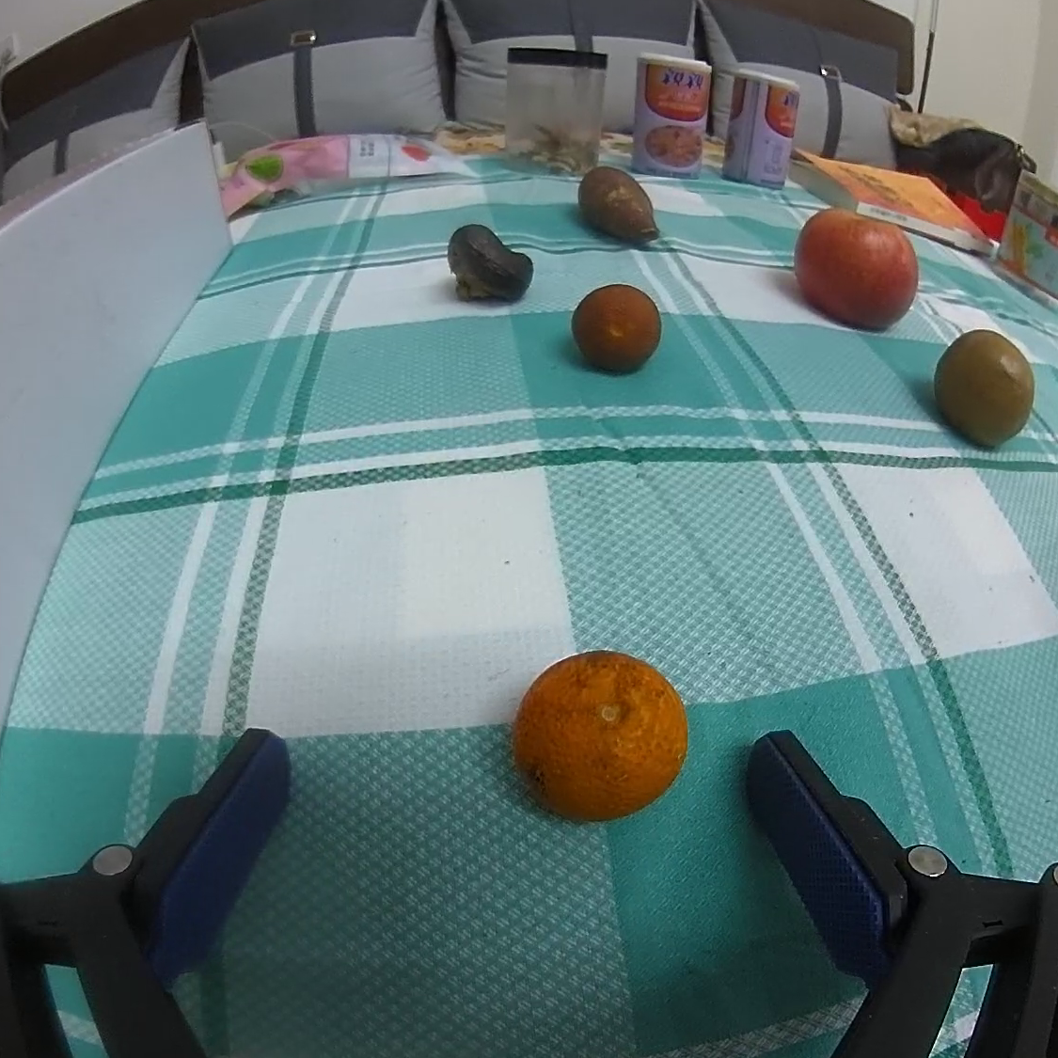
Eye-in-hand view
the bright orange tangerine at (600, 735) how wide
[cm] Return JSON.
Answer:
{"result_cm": 3.2}
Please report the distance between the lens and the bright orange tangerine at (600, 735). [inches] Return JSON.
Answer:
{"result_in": 3.7}
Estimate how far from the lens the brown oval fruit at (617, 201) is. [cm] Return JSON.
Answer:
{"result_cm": 27.1}
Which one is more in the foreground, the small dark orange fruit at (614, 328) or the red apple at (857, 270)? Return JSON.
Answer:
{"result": "small dark orange fruit"}
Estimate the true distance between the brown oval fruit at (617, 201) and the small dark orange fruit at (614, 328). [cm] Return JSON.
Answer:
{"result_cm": 15.3}
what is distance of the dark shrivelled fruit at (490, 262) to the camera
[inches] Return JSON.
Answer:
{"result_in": 8.4}
